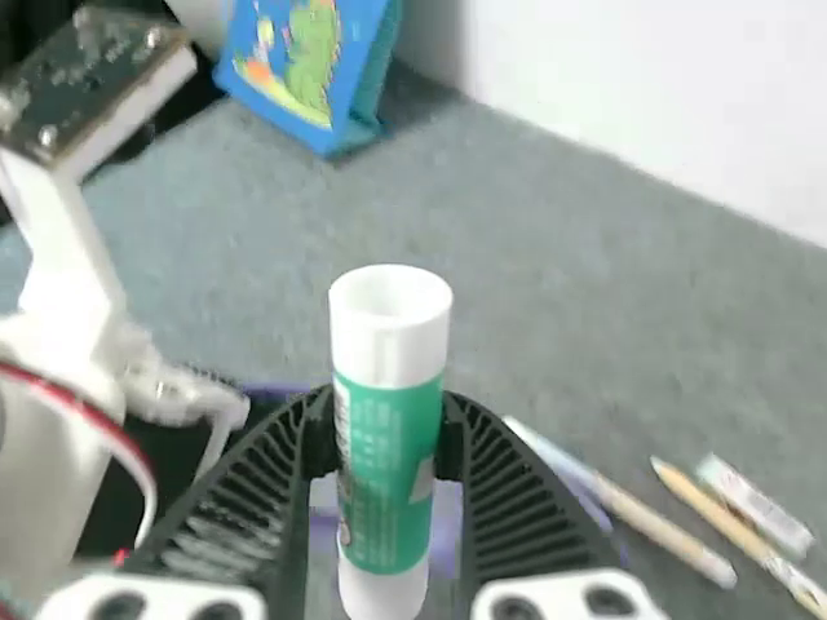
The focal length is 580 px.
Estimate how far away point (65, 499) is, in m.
0.161
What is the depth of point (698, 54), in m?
0.417
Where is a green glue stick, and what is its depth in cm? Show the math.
Pixel: (384, 491)
Opposite edges: (336, 442), (437, 442)
Size in pixels = 437 − 336 = 101 px
Actual size ≈ 2.1 cm
Depth = focal length × actual size / size in pixels = 580 × 2.1 / 101 = 12.1 cm
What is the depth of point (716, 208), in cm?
49.7
